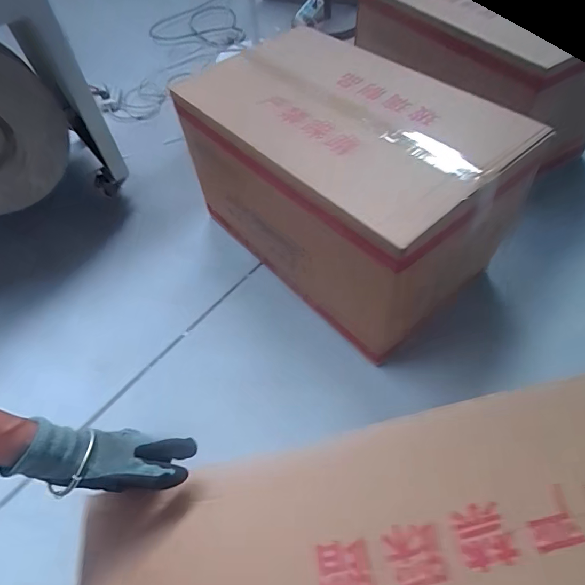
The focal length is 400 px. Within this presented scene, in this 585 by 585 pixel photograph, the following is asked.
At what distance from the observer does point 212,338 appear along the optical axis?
113.5 cm

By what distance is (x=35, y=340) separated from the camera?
130.9 cm

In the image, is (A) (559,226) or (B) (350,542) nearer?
(B) (350,542)

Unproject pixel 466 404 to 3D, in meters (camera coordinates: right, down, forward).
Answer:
(0.196, 0.127, 0.451)

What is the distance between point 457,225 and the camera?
689 millimetres

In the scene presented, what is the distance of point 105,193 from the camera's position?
137.4 centimetres

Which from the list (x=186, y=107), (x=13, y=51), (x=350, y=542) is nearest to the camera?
(x=350, y=542)

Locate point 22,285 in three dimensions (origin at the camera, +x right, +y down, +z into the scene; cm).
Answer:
(-89.2, -2.4, 131.8)

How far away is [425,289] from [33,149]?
117.6 centimetres

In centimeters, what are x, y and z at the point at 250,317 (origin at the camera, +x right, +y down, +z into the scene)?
(-11.8, 6.9, 111.1)

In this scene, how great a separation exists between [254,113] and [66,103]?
2.275 ft

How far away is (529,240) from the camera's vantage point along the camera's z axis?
4.183ft

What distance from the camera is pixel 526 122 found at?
743 mm

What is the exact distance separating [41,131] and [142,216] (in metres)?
0.39

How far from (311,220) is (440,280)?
0.933ft

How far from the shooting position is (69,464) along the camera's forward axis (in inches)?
13.84

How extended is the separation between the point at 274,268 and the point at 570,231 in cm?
95.0

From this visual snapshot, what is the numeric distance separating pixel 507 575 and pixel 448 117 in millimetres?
769

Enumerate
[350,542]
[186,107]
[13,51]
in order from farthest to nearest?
[13,51], [186,107], [350,542]

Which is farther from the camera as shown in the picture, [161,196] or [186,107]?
[161,196]

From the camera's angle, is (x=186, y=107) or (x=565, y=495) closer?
(x=565, y=495)

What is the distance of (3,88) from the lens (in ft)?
3.67

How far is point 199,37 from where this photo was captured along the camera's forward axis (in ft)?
7.25
